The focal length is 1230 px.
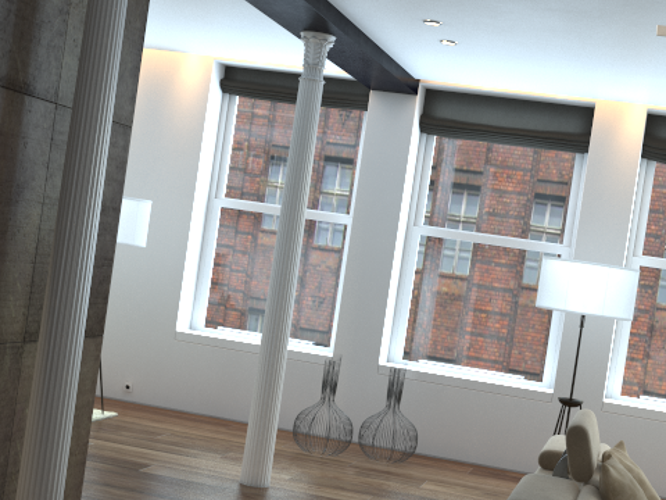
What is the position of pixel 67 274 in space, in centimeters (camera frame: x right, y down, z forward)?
(-106, 10, 495)

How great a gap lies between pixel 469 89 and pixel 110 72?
545 centimetres

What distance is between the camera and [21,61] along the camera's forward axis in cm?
488

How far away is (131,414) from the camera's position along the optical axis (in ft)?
32.7

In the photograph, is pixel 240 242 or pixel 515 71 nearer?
pixel 515 71

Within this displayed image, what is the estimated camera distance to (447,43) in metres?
8.03

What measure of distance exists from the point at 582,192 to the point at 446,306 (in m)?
1.46

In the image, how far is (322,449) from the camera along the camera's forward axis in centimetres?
958

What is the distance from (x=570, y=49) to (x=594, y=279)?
170cm

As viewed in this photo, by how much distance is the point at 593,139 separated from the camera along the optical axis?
9.69m

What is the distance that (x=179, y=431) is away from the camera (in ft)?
31.2

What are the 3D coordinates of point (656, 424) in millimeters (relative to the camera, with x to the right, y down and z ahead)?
(2529, 1359, 9489)

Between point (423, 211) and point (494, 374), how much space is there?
1487 millimetres

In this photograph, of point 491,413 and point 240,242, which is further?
point 240,242

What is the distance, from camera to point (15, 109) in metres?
4.89

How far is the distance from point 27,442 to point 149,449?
3.65 m

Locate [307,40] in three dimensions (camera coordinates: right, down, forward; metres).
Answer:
(-0.16, -1.32, 7.82)

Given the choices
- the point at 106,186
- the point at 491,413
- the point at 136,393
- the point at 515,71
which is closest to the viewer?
the point at 106,186

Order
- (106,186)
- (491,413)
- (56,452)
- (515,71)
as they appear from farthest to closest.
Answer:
(491,413) > (515,71) > (106,186) > (56,452)

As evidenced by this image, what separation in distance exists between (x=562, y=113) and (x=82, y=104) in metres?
5.86

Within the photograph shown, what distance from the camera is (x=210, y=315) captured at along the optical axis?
35.5 ft

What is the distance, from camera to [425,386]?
9.96m

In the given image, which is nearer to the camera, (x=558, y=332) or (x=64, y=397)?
(x=64, y=397)
